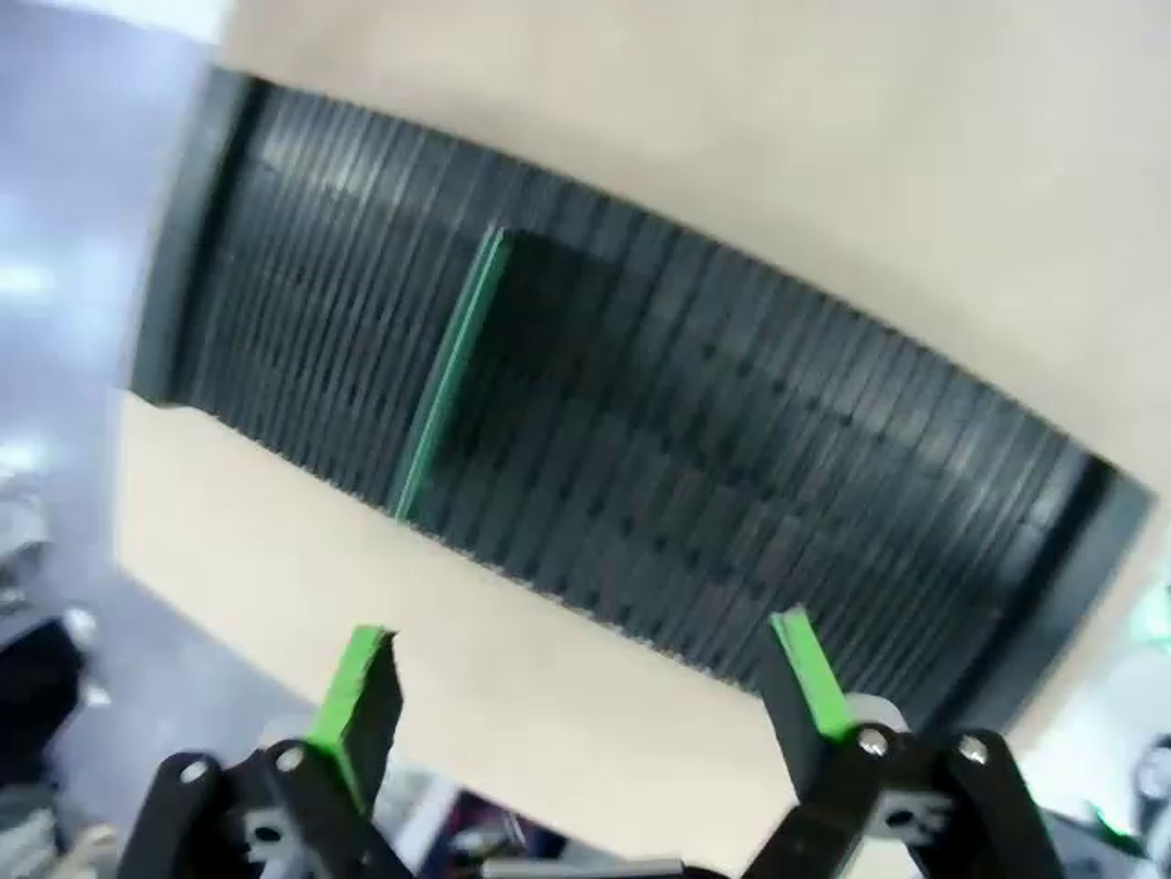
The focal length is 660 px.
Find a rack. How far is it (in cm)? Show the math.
Position in the image: (769, 497)
Edge pixels: (539, 590), (707, 240)
Apparent size = sqrt((707 - 539)^2 + (590 - 240)^2) = 388 px
Physical size ≈ 17.2 cm
Depth = focal length * physical size / apparent size = 660 * 17.2 / 388 = 29.3 cm
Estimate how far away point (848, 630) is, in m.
0.28
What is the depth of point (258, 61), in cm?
29.1
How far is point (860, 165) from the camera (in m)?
0.25
